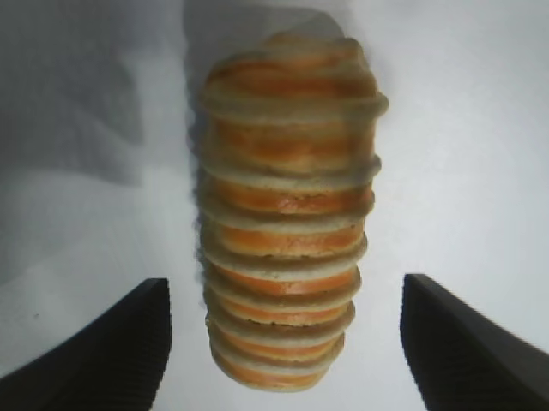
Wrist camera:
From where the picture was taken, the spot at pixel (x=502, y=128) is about 16.7 centimeters away.
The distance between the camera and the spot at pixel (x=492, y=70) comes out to 15.7 centimeters.
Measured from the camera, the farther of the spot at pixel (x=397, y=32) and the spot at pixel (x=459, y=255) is the spot at pixel (x=459, y=255).
